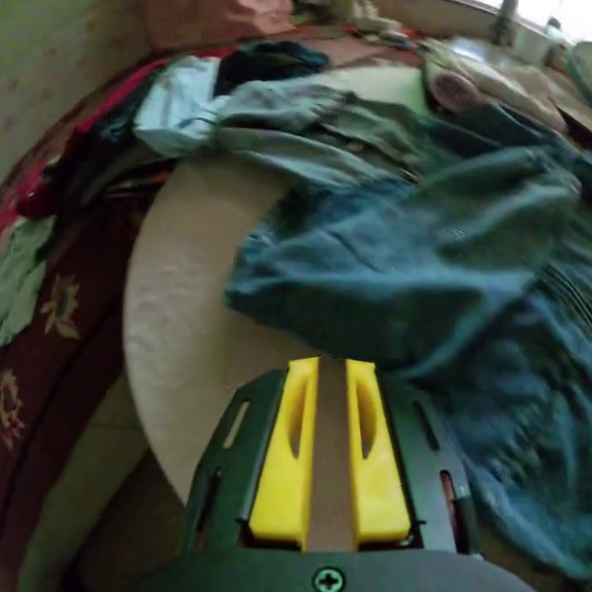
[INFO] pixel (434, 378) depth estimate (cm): 19.8
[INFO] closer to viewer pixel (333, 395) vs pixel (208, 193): pixel (333, 395)
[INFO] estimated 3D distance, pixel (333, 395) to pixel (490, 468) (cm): 14.8
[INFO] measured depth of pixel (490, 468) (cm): 15.6
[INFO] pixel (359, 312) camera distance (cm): 21.5
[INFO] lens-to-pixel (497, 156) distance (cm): 28.9
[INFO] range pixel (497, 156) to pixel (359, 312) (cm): 30.1
